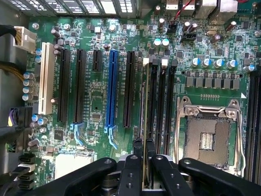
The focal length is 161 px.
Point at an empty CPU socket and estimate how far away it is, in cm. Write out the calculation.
Location: (208, 136)
Edges: (176, 129), (236, 133)
Size in the image = √((236 − 176)² + (133 − 129)²) = 60 px
Real size ≈ 7.1 cm
Depth = focal length × real size / size in the image = 161 × 7.1 / 60 = 19.1 cm
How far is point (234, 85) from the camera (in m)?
0.179
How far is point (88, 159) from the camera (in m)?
0.195
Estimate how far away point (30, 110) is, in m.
0.203
